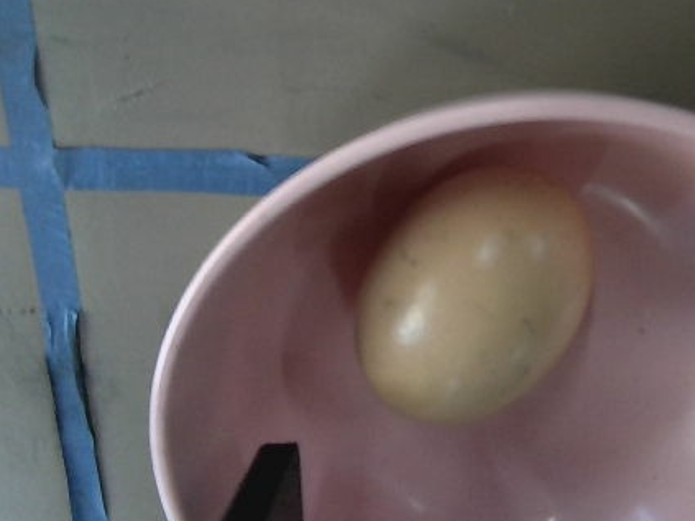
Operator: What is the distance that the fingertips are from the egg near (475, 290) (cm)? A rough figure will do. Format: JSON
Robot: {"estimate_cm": 4}
